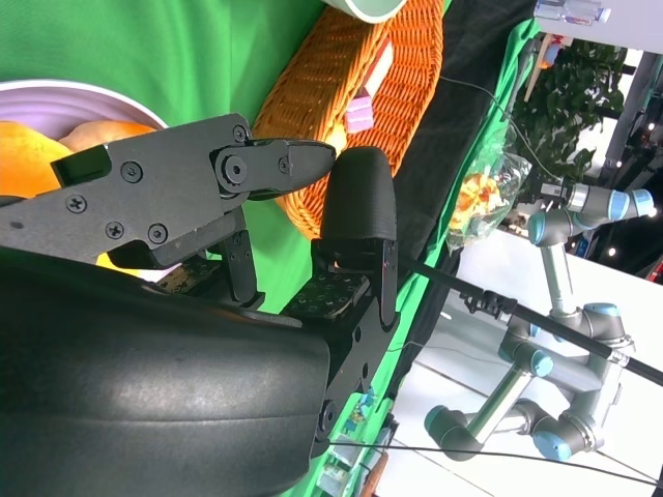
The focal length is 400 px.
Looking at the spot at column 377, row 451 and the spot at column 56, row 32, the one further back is the spot at column 377, row 451.
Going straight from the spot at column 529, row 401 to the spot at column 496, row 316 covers 87.4 centimeters.
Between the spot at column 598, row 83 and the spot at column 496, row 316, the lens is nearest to the spot at column 496, row 316.
